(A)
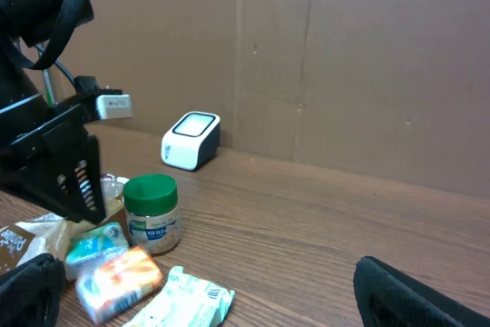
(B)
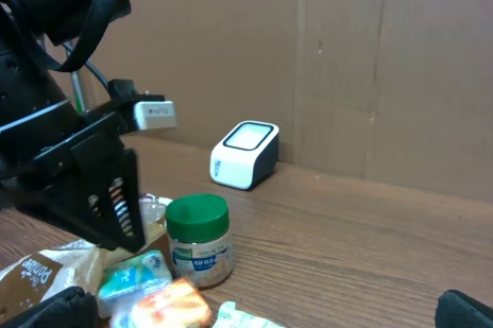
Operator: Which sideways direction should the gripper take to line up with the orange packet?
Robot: left
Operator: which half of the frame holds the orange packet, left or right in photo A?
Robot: left
